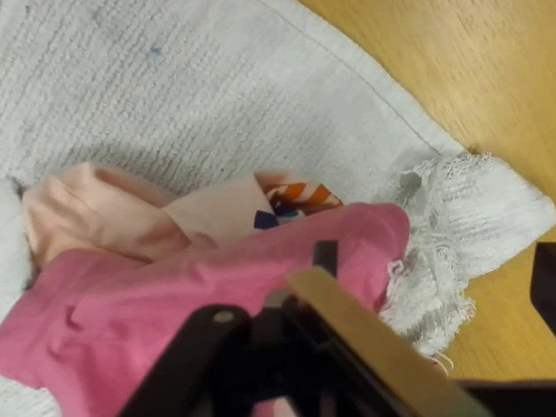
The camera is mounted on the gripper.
* **distance between the white towel located at [127, 76] and the spot at pixel [125, 131]:** 3.2 centimetres
* **the white towel located at [127, 76] observed depth:** 30.9 centimetres
* **the spot at pixel [125, 131] distance from viewpoint:** 31.8 centimetres
* **proximity winner the spot at pixel [41, 180] vs the spot at pixel [543, 288]:** The spot at pixel [543, 288]
* **the spot at pixel [491, 230] camera range:** 31.9 centimetres
* **lens-to-spot at pixel [63, 35] distance:** 30.4 centimetres
* **the spot at pixel [396, 336] depth estimate:** 9.6 centimetres
* **point-to-point distance the spot at pixel [521, 28]–the spot at pixel [543, 288]:** 20.4 centimetres
